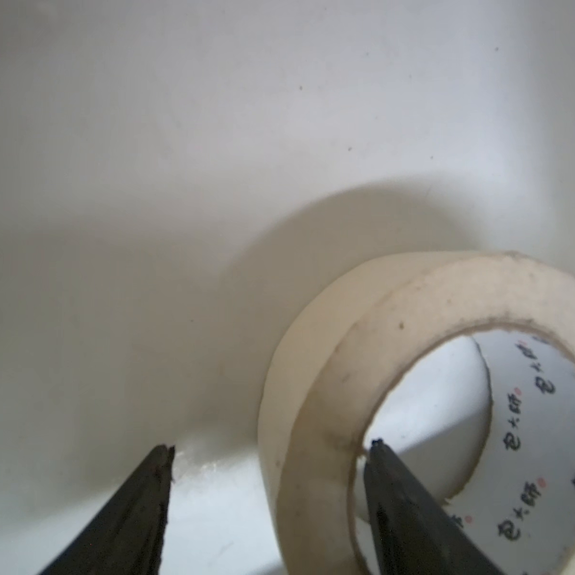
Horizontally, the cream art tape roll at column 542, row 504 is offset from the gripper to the right.
